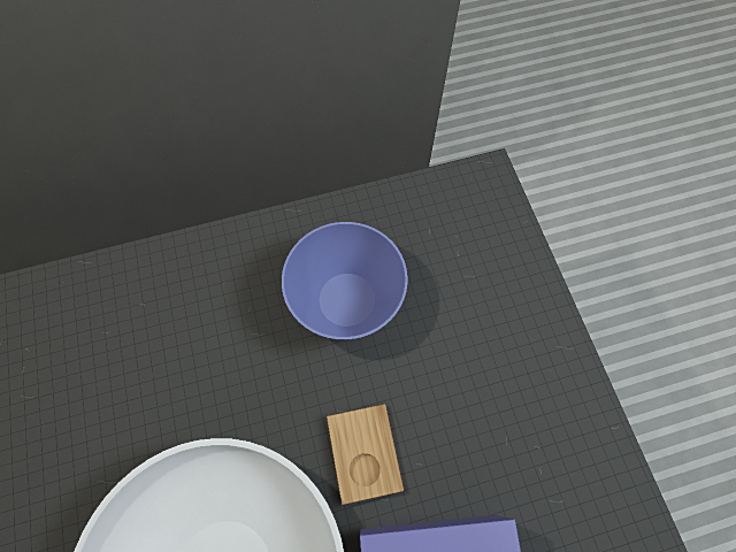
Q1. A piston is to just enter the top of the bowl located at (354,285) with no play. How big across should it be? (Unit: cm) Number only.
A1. 11

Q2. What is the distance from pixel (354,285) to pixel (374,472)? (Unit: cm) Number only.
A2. 17

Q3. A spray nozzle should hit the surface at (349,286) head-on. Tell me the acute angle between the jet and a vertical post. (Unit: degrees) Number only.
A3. 0

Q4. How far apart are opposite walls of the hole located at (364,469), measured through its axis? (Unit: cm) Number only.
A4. 3

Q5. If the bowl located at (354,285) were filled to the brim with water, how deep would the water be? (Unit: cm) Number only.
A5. 6

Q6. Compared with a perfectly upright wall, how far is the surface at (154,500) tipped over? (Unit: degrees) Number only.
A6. 55

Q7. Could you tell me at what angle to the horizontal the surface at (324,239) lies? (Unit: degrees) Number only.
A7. 70

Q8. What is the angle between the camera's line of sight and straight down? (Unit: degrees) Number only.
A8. 21

